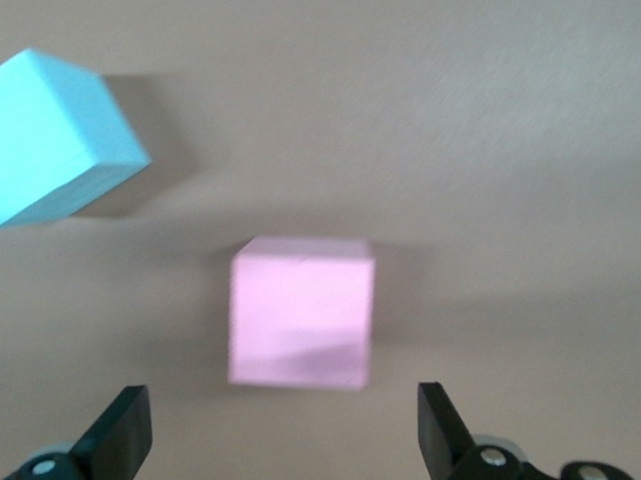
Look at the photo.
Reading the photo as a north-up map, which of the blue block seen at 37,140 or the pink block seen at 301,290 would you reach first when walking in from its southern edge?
the pink block

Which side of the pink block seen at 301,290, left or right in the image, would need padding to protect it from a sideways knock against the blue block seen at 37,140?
left

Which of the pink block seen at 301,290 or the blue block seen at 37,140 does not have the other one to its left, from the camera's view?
the blue block

